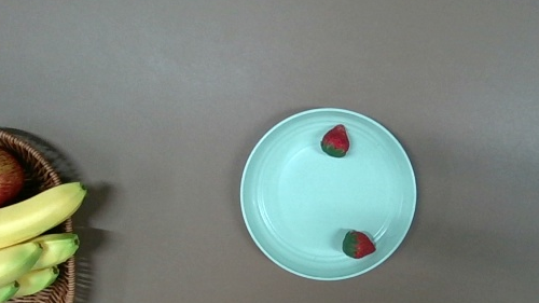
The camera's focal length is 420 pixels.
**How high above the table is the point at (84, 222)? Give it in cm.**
It's 0.0 centimetres up.

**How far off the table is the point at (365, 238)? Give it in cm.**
Its height is 2.0 centimetres.

